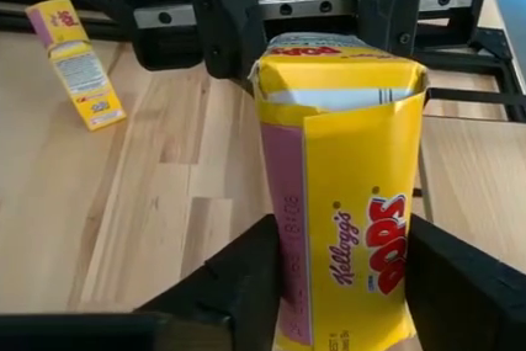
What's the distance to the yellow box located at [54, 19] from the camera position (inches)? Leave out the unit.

14.8

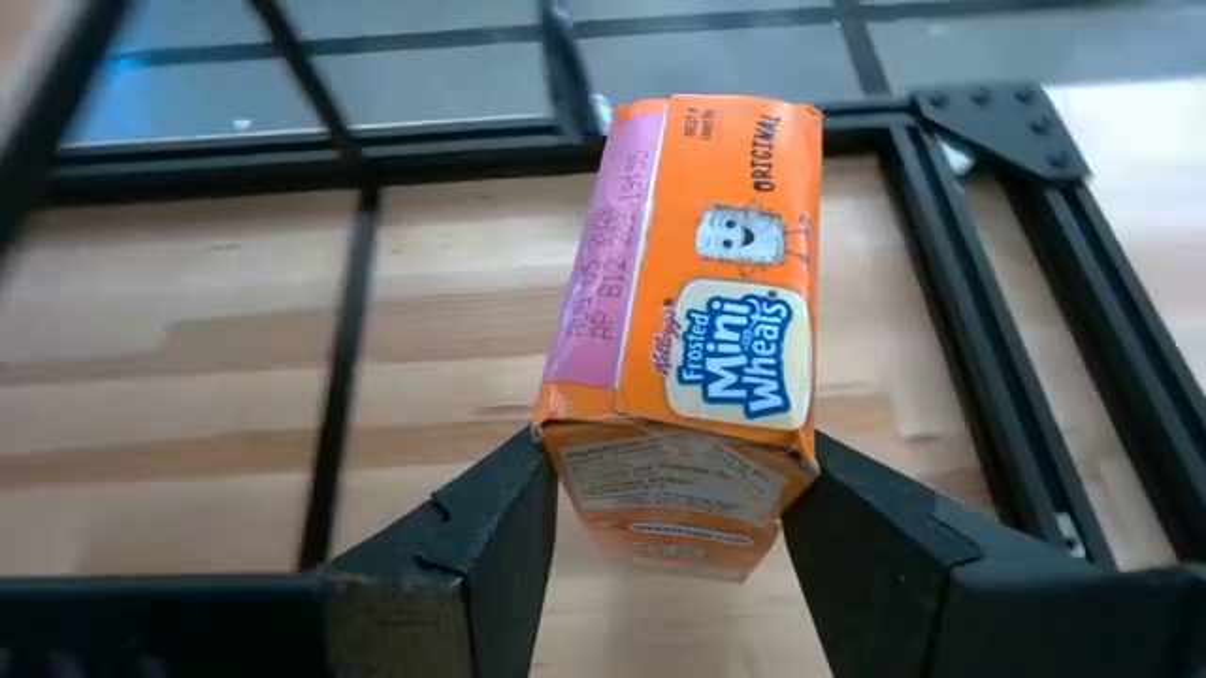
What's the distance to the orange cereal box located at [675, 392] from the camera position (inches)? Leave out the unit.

3.4

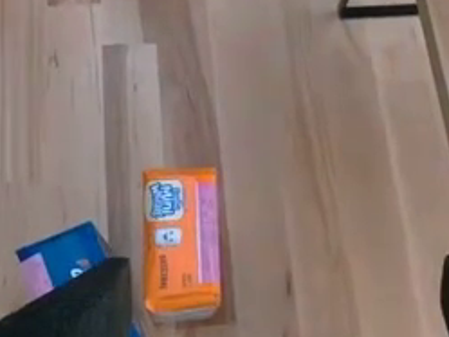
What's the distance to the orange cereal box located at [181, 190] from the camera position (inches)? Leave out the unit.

12.4

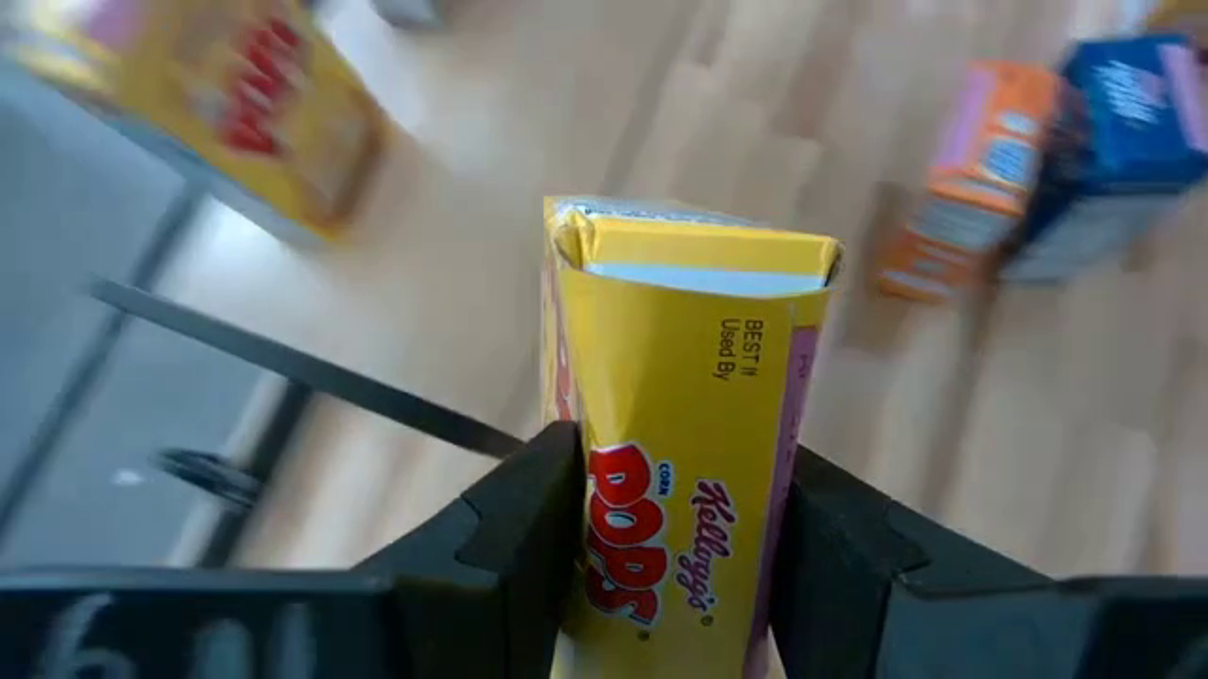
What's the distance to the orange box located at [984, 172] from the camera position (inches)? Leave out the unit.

10.3

